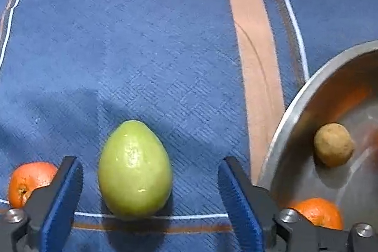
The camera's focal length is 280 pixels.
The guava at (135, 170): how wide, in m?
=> 0.04 m.
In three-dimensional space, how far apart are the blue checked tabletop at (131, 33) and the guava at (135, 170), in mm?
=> 104 mm.
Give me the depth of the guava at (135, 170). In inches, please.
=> 5 in.
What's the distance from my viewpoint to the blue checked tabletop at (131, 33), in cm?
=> 20 cm.
